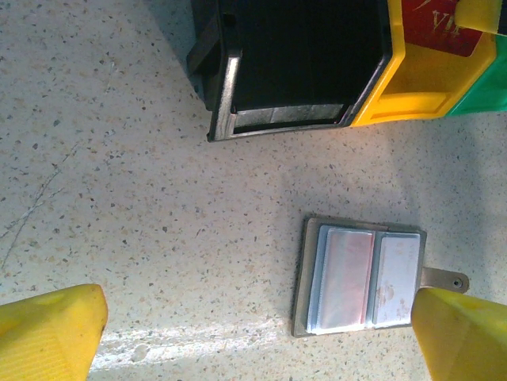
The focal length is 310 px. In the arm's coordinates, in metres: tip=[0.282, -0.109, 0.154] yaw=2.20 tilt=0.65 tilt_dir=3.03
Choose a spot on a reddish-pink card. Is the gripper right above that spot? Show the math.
Reddish-pink card: at (346, 274)
Going straight down, the gripper lands at: (167, 236)
Gap right in the picture ≈ 0.156 m
Gap up in the picture ≈ -0.043 m
Picture right, in the arm's axes = (cos(yaw), sin(yaw)) = (cos(2.20), sin(2.20)) = (-0.589, 0.808)
Picture up, in the arm's axes = (-sin(yaw), cos(yaw)) = (-0.808, -0.589)
Move = gap right × picture right + gap up × picture up = 0.156 × (-0.589, 0.808) + (-0.043) × (-0.808, -0.589) = (-0.057, 0.151) m
Goal = tip + move = (0.282, -0.109) + (-0.057, 0.151) = (0.225, 0.042) m
Distance to move = √((-0.057)² + 0.151²) = 0.161 m
Lined up (within 0.02 m)? 0.161 ≥ 0.02, so no
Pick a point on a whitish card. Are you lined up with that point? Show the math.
Whitish card: at (394, 279)
Going straight down, the gripper lands at: (167, 236)
Gap right in the picture ≈ 0.219 m
Gap up in the picture ≈ -0.056 m
Picture right, in the arm's axes = (cos(yaw), sin(yaw)) = (cos(2.20), sin(2.20)) = (-0.589, 0.808)
Picture up, in the arm's axes = (-sin(yaw), cos(yaw)) = (-0.808, -0.589)
Move = gap right × picture right + gap up × picture up = 0.219 × (-0.589, 0.808) + (-0.056) × (-0.808, -0.589) = (-0.084, 0.210) m
Goal = tip + move = (0.282, -0.109) + (-0.084, 0.210) = (0.198, 0.101) m
Distance to move = √((-0.084)² + 0.210²) = 0.226 m
Lined up (within 0.02 m)? 0.226 ≥ 0.02, so no
